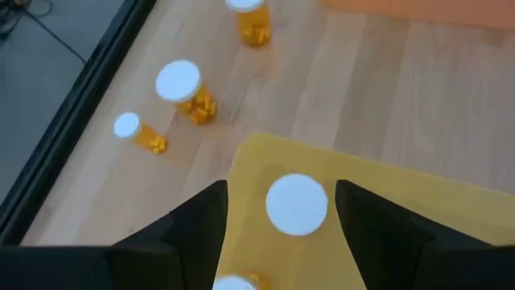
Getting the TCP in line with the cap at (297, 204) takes 1.7 cm to the right and 4.7 cm down.
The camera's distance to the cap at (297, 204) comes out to 18.8 cm.
